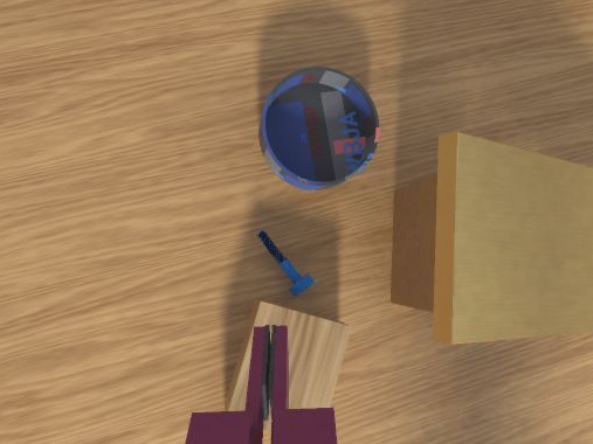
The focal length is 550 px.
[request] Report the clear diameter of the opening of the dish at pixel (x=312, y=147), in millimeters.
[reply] Roughly 62 millimeters.
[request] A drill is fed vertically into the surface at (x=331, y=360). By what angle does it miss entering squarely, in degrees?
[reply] Roughly 0 degrees.
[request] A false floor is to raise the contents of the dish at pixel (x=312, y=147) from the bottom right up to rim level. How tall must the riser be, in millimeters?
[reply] Roughly 21 millimeters.
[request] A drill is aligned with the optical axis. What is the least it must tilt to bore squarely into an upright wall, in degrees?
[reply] Roughly 80 degrees.
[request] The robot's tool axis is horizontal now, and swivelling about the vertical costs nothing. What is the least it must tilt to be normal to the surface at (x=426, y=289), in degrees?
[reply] Roughly 0 degrees.
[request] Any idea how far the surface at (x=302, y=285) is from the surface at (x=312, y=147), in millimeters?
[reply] Roughly 81 millimeters.
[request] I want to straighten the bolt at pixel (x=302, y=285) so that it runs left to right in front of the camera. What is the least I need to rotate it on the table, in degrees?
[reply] Roughly 51 degrees.
